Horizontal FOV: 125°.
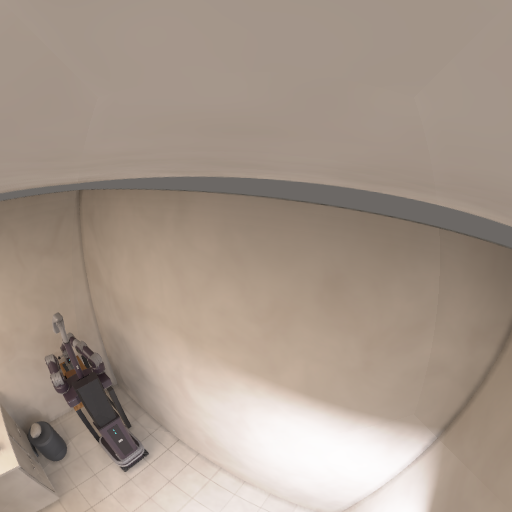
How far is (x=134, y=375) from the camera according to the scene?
6.789 feet

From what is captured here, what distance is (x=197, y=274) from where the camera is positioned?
1136 millimetres

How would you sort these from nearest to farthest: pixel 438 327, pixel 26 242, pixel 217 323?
pixel 438 327 → pixel 217 323 → pixel 26 242

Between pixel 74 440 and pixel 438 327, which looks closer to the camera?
pixel 438 327

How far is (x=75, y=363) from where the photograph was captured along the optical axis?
1.172 m

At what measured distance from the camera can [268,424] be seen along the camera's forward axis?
116.0 centimetres

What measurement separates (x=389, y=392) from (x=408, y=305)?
0.412 meters

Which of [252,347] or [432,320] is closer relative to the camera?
[432,320]

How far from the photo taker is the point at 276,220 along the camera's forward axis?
857 millimetres

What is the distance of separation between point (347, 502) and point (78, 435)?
2.935 metres

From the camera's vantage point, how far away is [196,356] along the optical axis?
52.00 inches

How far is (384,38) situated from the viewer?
0.020 m

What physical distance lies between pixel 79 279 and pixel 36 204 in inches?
37.22

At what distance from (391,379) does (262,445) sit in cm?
109.4

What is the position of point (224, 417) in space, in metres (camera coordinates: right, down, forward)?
(-0.222, 1.140, 1.372)

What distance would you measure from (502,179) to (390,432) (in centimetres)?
125.2

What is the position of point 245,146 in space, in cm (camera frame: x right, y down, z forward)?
(-0.7, -7.4, 14.7)

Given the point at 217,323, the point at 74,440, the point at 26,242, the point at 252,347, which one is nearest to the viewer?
the point at 252,347

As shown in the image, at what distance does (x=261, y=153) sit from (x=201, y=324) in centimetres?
117.2

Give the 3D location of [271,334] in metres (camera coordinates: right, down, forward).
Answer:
(0.068, 0.344, 0.987)

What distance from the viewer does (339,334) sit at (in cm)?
82.4

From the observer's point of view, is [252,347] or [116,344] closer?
[252,347]

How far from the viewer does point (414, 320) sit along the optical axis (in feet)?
2.179
